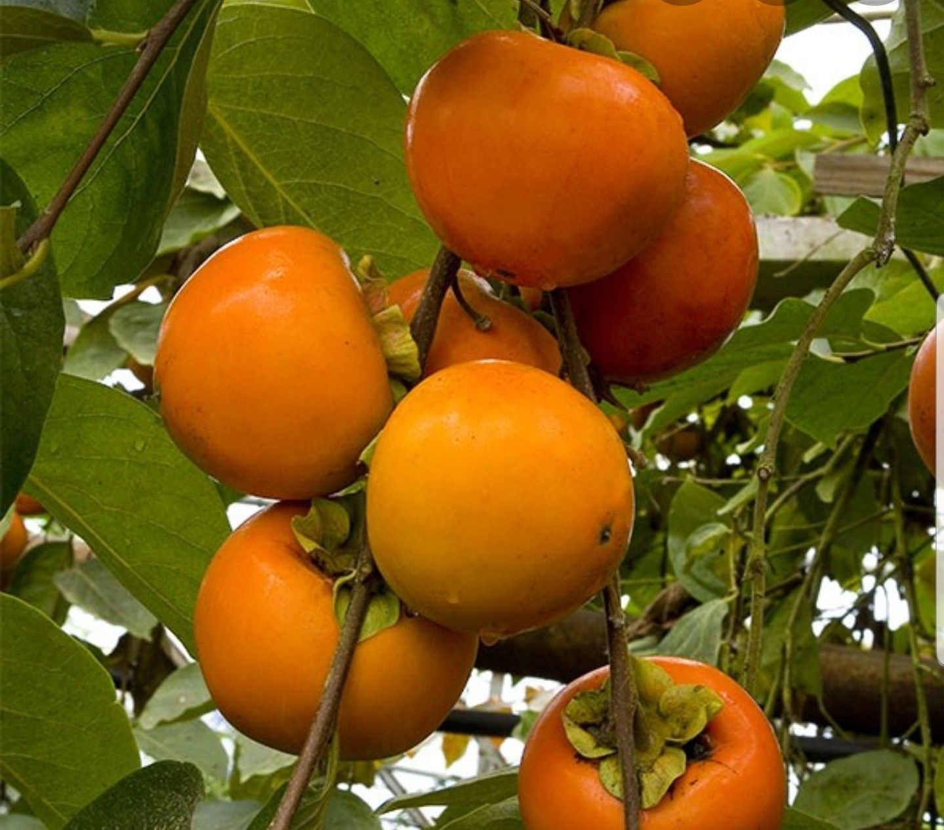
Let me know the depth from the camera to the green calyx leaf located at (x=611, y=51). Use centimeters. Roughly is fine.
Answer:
Looks like 64 centimeters.
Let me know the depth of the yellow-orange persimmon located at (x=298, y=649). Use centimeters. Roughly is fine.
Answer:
Around 61 centimeters.
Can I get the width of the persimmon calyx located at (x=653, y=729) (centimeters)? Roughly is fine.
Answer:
4 centimeters, roughly.
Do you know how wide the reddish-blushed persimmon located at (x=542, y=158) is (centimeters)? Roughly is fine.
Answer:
7 centimeters
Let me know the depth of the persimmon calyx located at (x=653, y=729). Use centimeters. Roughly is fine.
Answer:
About 63 centimeters.
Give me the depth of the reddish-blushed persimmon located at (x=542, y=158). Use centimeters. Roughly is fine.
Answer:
The depth is 60 centimeters.
